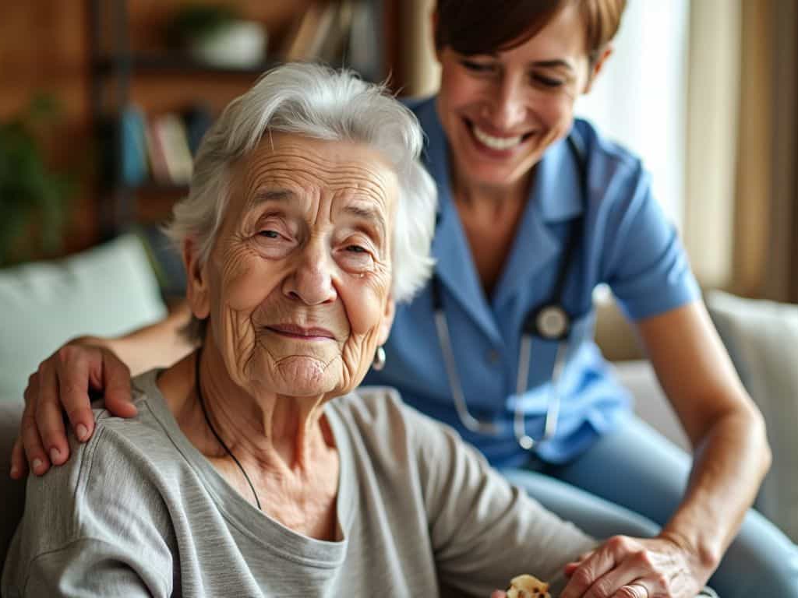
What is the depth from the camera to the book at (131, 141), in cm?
450.0
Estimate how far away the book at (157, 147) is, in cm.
462.5
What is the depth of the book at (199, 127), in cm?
470.3
